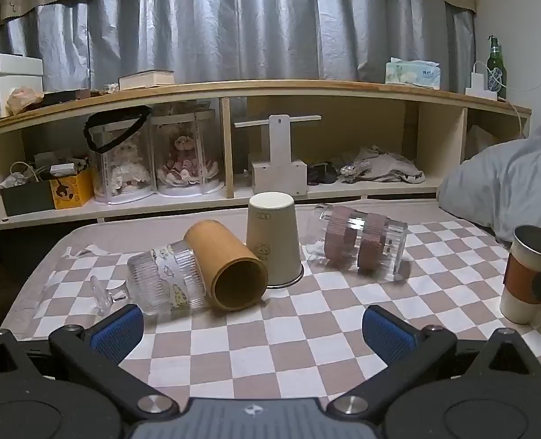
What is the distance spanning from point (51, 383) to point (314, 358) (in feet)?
0.934

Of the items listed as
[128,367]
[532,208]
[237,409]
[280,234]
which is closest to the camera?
[237,409]

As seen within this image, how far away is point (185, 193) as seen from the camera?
33.20 inches

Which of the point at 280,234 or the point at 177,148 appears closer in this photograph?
the point at 280,234

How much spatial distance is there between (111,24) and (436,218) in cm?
113.9

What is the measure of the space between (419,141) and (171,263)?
3.396 ft

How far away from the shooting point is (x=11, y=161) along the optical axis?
795mm

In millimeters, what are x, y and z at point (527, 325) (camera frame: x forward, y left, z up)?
(309, -326, -128)

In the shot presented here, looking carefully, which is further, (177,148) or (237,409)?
(177,148)

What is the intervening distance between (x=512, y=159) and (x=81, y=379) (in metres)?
0.892

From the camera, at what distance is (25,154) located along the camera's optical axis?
880mm

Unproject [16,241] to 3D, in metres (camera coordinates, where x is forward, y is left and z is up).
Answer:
(0.770, 0.745, -0.059)

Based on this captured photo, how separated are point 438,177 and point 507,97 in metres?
0.491

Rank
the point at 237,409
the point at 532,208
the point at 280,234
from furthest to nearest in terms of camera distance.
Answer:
1. the point at 532,208
2. the point at 280,234
3. the point at 237,409

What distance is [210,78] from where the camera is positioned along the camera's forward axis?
0.998 m

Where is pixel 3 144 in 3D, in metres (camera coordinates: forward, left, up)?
(0.742, 0.796, 0.237)

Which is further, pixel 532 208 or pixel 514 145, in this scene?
pixel 514 145

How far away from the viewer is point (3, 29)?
2.459 ft

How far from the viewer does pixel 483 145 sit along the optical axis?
1.000 metres

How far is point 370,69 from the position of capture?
1059 mm

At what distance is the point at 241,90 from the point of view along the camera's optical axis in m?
0.721

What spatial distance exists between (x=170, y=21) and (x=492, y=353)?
1.100m

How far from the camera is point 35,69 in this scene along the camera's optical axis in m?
0.758
